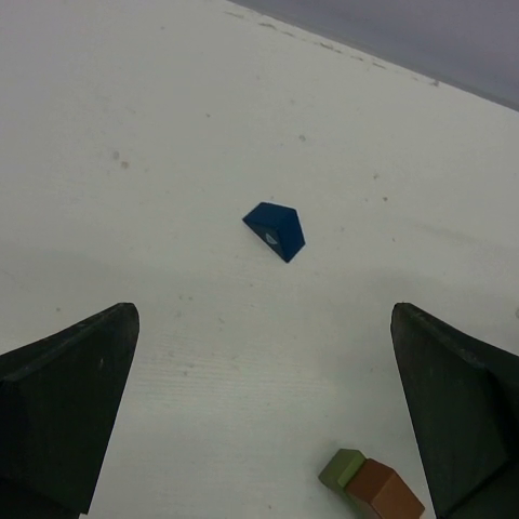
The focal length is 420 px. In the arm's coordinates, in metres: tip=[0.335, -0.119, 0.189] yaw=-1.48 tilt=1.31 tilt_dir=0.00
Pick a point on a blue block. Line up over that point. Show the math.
Blue block: at (275, 222)
Where the gripper would land: (184, 401)
Error right in the picture ≈ 0.058 m
Error up in the picture ≈ 0.146 m
Picture right, in the arm's axes = (cos(yaw), sin(yaw)) = (cos(-1.48), sin(-1.48)) = (0.091, -0.996)
Picture up, in the arm's axes = (-sin(yaw), cos(yaw)) = (0.996, 0.091)
Move = error right × picture right + error up × picture up = 0.058 × (0.091, -0.996) + 0.146 × (0.996, 0.091) = (0.151, -0.044) m
Goal = tip + move = (0.335, -0.119) + (0.151, -0.044) = (0.486, -0.163) m
Length of the move = √(0.151² + (-0.044)²) = 0.157 m
Lined up already (within 0.02 m)? 0.157 ≥ 0.02, so no
